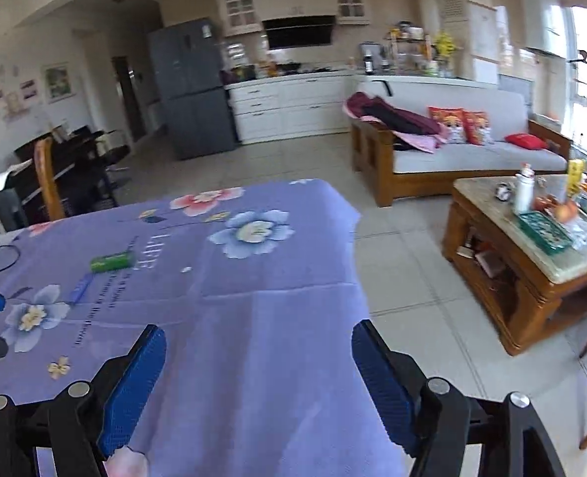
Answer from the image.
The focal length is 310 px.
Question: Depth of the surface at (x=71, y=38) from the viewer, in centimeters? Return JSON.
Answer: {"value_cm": 252}

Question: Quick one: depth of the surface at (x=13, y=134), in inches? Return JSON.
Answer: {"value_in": 71}

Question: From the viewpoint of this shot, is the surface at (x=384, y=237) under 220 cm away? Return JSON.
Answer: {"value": true}

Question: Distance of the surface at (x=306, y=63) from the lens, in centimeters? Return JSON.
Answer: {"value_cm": 364}

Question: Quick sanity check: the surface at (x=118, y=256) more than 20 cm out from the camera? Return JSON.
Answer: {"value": true}

